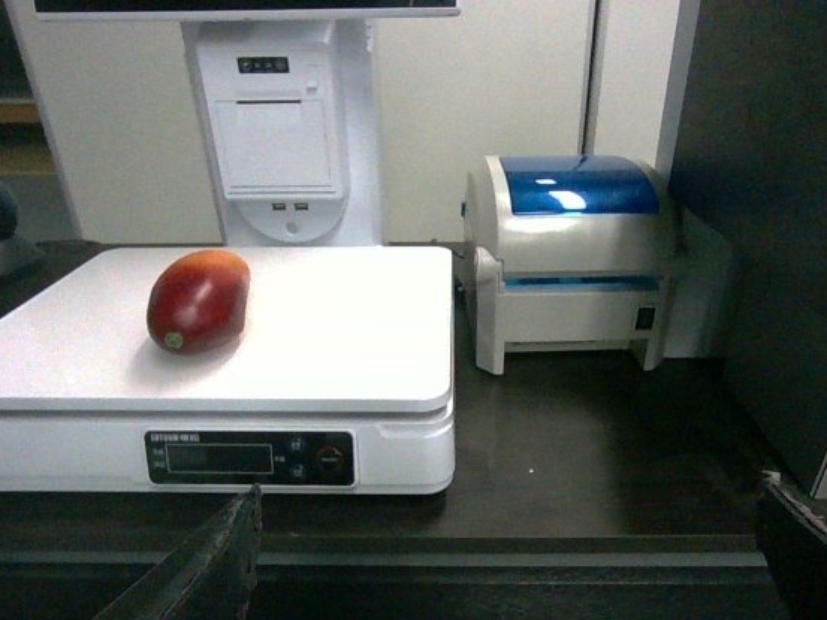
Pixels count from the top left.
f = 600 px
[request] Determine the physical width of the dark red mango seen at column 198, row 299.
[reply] About 62 mm
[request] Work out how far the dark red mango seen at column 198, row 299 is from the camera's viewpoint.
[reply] About 383 mm
